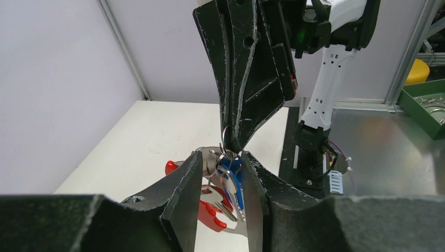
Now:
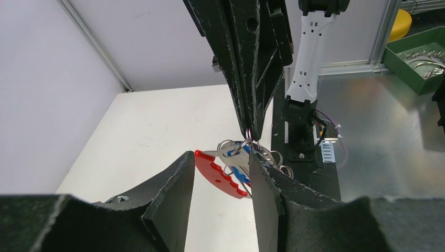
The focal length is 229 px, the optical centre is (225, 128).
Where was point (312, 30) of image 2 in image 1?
[332, 62]
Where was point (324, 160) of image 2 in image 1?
[331, 190]
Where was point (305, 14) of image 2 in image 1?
[327, 46]
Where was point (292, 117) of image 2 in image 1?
[303, 142]
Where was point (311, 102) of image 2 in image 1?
[324, 129]
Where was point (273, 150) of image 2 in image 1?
[280, 173]
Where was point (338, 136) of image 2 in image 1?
[347, 169]
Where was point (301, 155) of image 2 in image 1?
[309, 182]
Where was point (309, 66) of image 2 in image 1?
[325, 95]
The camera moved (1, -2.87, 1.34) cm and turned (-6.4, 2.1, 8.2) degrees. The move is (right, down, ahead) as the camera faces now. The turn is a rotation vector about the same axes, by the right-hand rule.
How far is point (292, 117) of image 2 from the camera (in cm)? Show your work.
Same point in image 1: (303, 142)
Lens distortion: small
Corrected for the turn = (303, 142) rotated by (6.4, -2.1, -8.2) degrees = (293, 106)
Shift in y = 106 - 117 = -11 px
Pixels from centre = 106 - 128 = -22 px
Depth = (focal length * move down - pixels from centre * move ahead) / shift = (229 * (-2.87) - (-22) * 1.34) / (-11) = (-657.23 - (-29.48)) / (-11) = -627.75 / (-11) = 57.1 cm
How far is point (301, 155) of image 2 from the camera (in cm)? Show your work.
Same point in image 1: (309, 182)
Lens distortion: small
Corrected for the turn = (309, 182) rotated by (6.4, -2.1, -8.2) degrees = (303, 144)
Shift in y = 144 - 155 = -11 px
Pixels from centre = 144 - 128 = 16 px
Depth = (focal length * move down - pixels from centre * move ahead) / shift = (229 * (-2.87) - 16 * 1.34) / (-11) = (-657.23 - 21.44) / (-11) = -678.67 / (-11) = 61.7 cm
